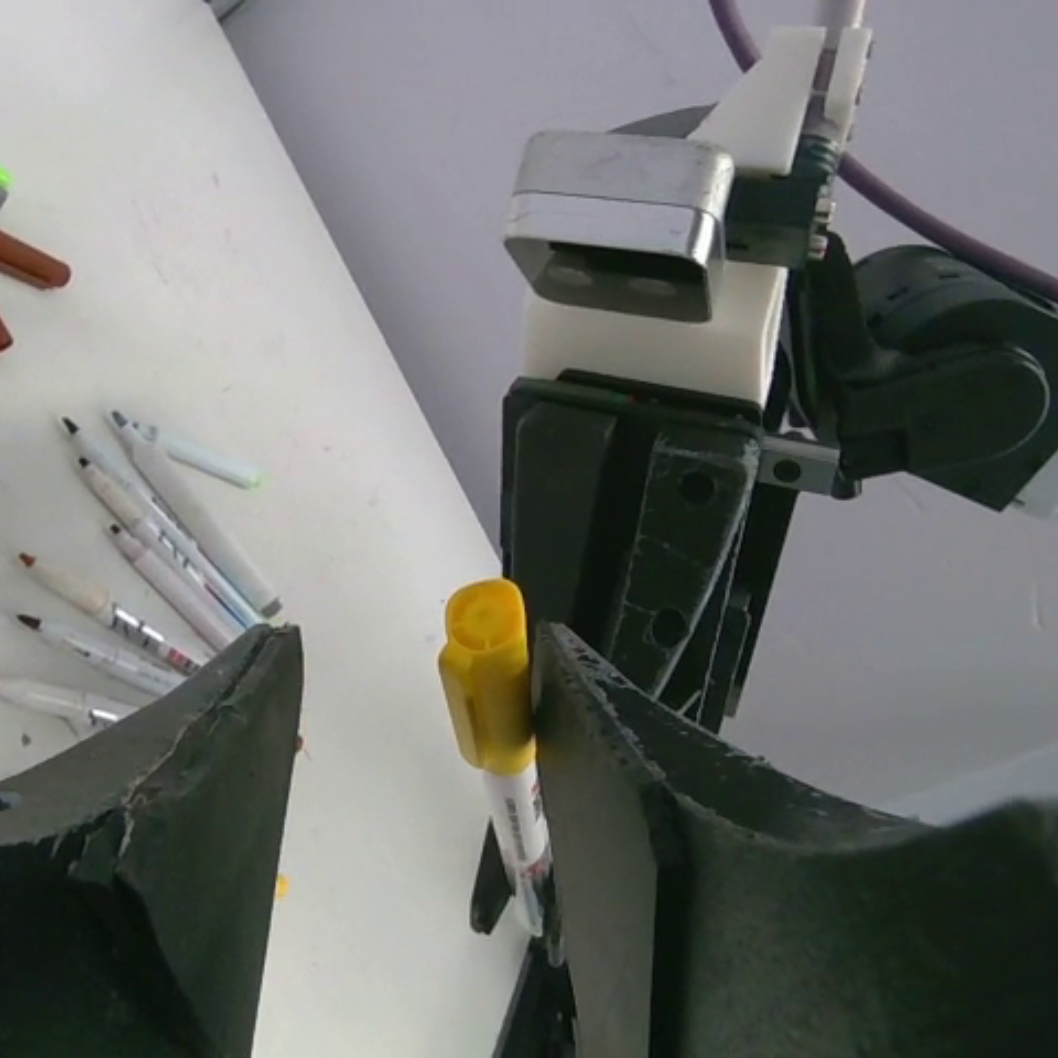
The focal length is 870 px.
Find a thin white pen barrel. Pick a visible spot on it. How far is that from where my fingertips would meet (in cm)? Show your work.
Where the fingertips would meet: pixel (413, 642), depth ≈ 14.9 cm
Thin white pen barrel: pixel (228, 556), depth ≈ 37.3 cm
Ahead = object depth - fingertip depth = 37.3 - 14.9 = 22.4 cm
Right of the fingertips ≈ -8.0 cm
Down from the fingertips ≈ -1.0 cm
Straight-line distance = sqrt(ahead^2 + right^2 + down^2) = sqrt(22.4^2 + (-8.0)^2 + (-1.0)^2) = 23.8 cm
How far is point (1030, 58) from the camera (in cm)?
57.2
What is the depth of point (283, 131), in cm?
75.4
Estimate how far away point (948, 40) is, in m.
0.585
